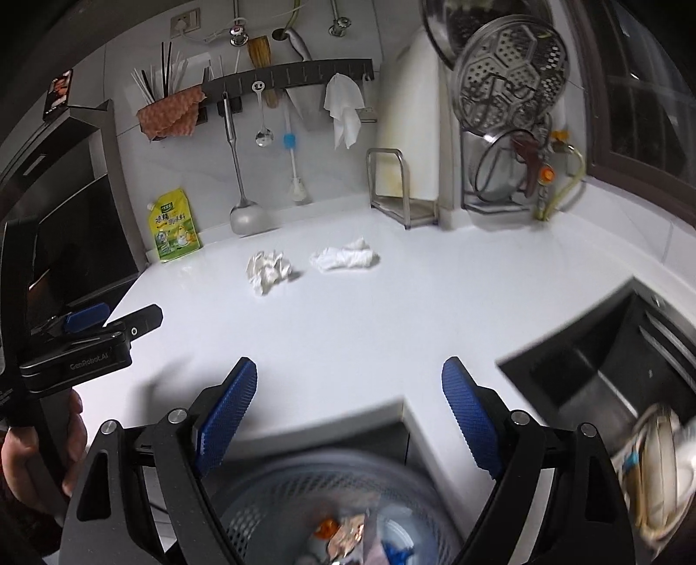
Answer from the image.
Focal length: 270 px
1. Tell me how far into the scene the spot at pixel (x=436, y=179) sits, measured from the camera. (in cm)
Estimated at 42.0 cm.
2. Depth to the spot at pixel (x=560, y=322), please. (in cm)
About 25.2 cm.
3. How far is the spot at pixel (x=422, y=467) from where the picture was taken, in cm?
It's about 19.8 cm away.
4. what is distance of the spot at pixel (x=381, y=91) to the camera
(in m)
About 0.518 m.
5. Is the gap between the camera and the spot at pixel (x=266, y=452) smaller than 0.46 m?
yes
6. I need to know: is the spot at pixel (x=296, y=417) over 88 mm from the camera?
yes
